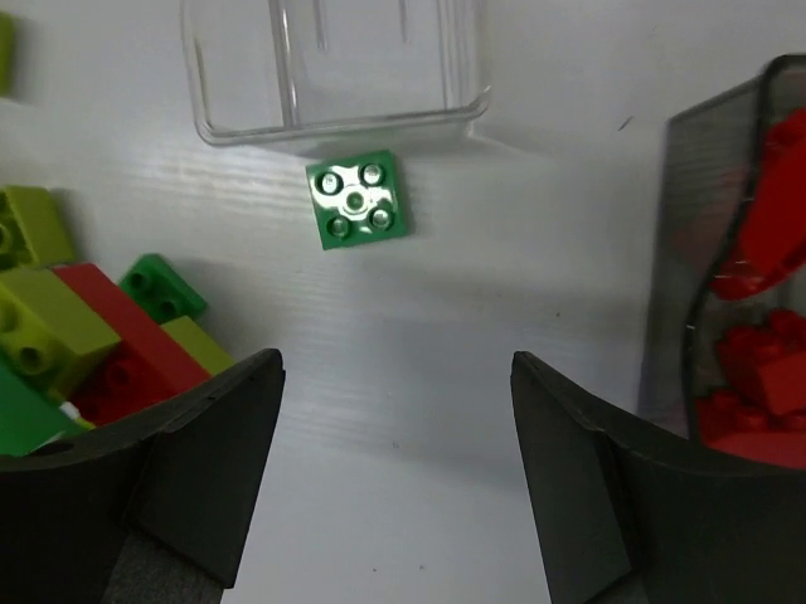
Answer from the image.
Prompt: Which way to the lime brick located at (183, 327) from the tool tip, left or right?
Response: Left.

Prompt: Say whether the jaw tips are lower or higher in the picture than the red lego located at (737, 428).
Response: Higher.

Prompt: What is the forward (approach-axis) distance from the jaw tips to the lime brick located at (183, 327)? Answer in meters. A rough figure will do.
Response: Around 0.03 metres.

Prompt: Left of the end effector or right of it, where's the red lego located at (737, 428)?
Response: Right.

